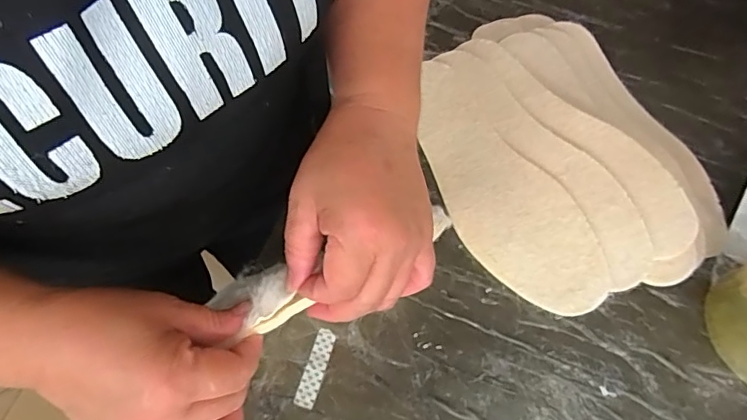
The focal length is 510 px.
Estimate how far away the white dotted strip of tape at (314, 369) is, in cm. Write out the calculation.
Edge pixels: (328, 329), (302, 408)
Physical size: about 6.3 cm
Size in the image = sqrt((328 - 302)^2 + (408 - 329)^2) = 83 px
Distance from the camera = focal length * physical size / size in the image = 510 * 6.3 / 83 = 38.7 cm
